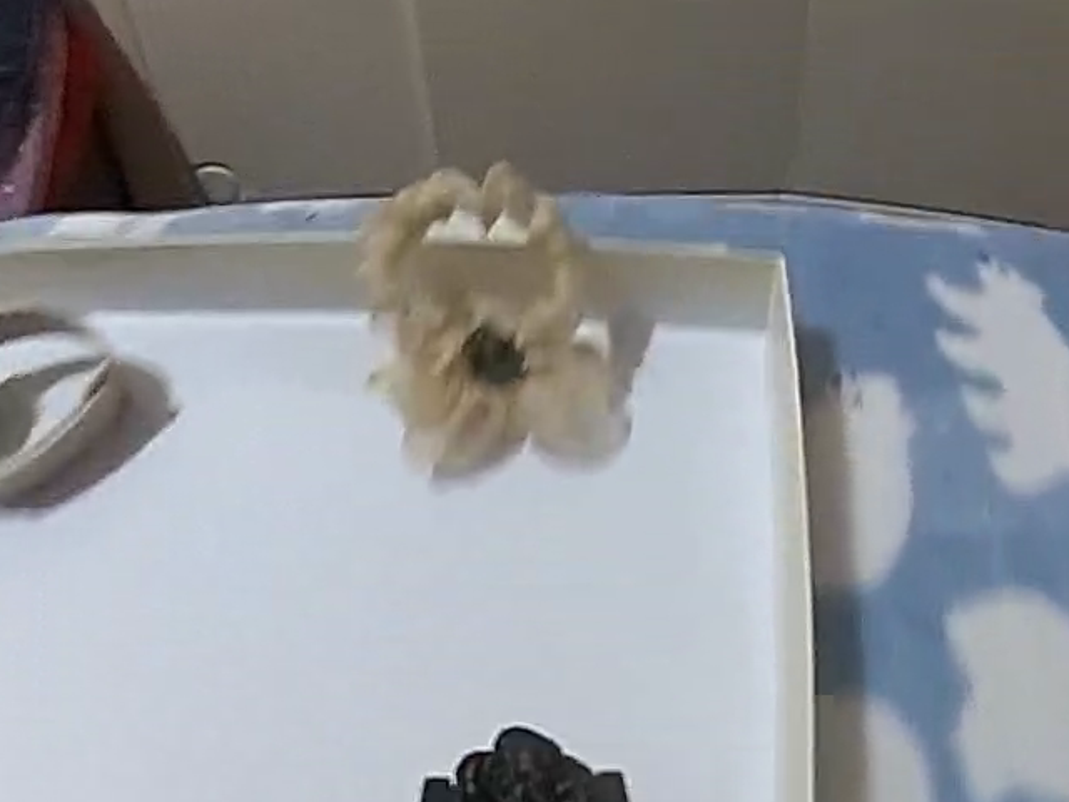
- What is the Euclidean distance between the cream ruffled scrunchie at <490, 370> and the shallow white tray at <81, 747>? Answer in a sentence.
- Taking depth into account, the cream ruffled scrunchie at <490, 370> and the shallow white tray at <81, 747> are 6.1 in apart.
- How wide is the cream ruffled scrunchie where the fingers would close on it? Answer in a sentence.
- The width of the cream ruffled scrunchie is 2.2 in.
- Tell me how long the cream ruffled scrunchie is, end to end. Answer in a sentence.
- Taking its longest dimension, the cream ruffled scrunchie measures about 3.2 in.
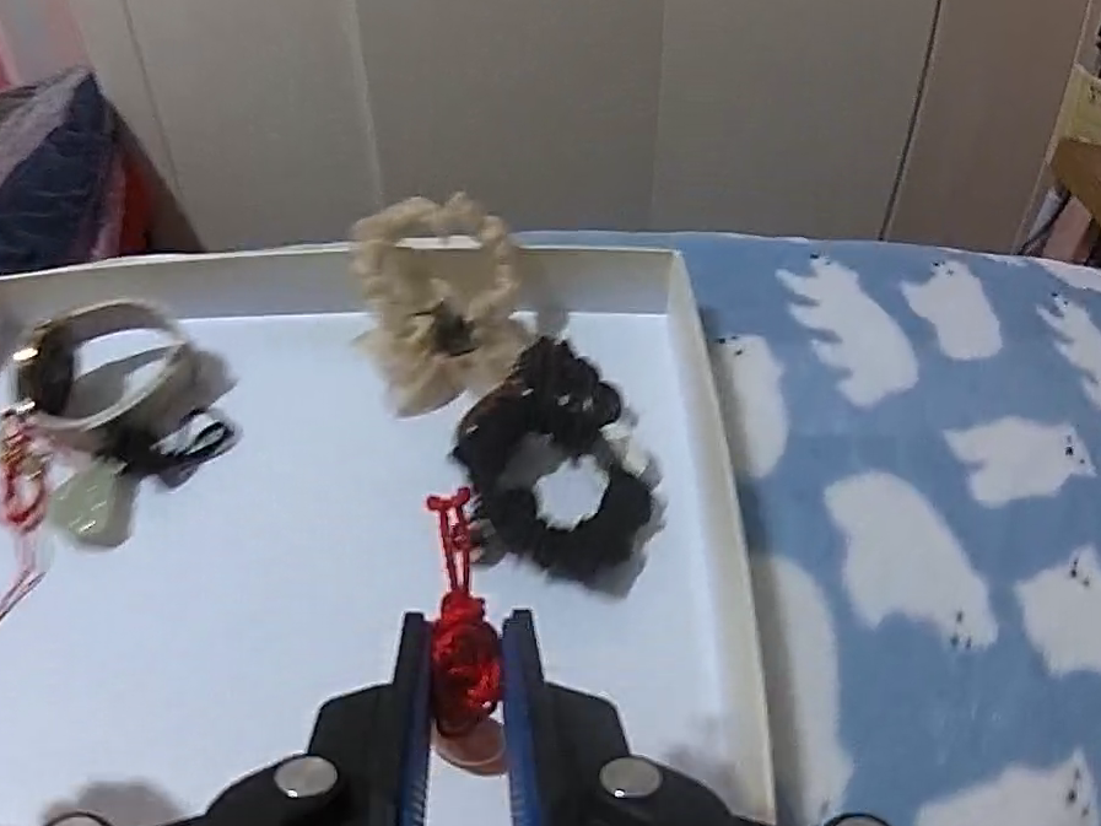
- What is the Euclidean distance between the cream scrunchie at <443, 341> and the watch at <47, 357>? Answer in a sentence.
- Taking depth into account, the cream scrunchie at <443, 341> and the watch at <47, 357> are 6.4 in apart.
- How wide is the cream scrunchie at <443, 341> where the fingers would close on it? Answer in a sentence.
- The width of the cream scrunchie at <443, 341> is 2.2 in.
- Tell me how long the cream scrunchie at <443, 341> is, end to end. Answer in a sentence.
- Taking its longest dimension, the cream scrunchie at <443, 341> measures about 3.2 in.
